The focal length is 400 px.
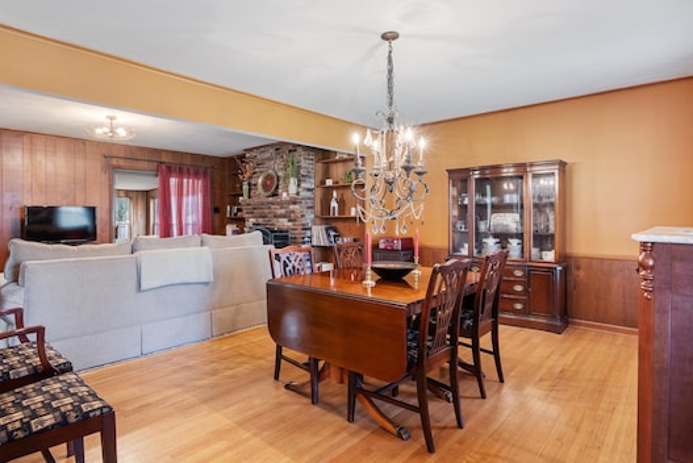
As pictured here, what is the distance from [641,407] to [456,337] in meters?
0.90

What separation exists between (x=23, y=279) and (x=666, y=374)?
3.52 meters

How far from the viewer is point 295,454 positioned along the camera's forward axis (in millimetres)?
1956

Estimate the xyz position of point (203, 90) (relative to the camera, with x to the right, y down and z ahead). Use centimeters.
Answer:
(-129, -127, 346)

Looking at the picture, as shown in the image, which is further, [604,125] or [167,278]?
[604,125]

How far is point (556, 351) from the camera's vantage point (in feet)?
11.2

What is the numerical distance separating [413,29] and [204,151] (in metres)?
5.58

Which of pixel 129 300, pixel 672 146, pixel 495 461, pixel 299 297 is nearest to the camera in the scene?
pixel 495 461

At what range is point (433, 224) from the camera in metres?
5.07

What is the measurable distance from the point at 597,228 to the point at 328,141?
2.96 meters

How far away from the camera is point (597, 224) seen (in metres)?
4.05

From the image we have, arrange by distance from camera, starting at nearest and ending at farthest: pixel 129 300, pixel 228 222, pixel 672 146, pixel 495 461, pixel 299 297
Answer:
1. pixel 495 461
2. pixel 299 297
3. pixel 129 300
4. pixel 672 146
5. pixel 228 222

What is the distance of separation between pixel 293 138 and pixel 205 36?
1.79 m

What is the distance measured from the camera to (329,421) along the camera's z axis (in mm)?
2268

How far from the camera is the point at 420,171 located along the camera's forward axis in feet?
8.54

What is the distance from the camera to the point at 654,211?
12.3ft

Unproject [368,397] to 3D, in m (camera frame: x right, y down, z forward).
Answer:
(0.12, 0.95, 2.32)

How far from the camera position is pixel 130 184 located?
7976 mm

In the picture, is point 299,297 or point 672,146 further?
point 672,146

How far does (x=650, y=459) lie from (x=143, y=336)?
3.21 metres

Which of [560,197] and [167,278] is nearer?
[167,278]

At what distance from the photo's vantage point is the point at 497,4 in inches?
88.6

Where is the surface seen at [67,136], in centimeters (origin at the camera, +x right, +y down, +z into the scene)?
(-421, -144, 571)
